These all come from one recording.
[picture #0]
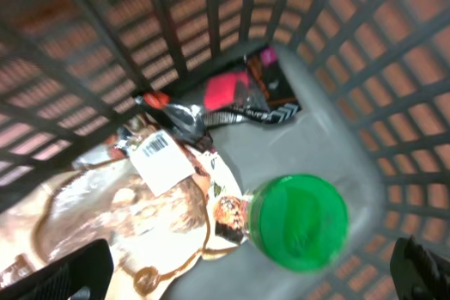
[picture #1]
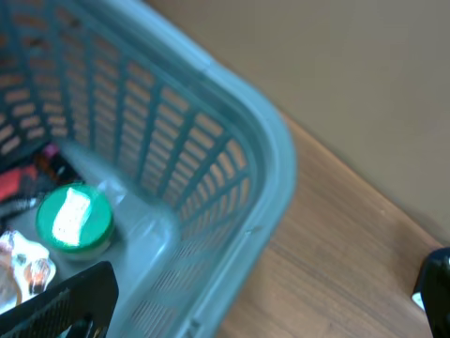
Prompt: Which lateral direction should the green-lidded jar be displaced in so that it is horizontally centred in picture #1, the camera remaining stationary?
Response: Right.

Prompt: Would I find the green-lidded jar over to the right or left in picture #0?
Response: Right.

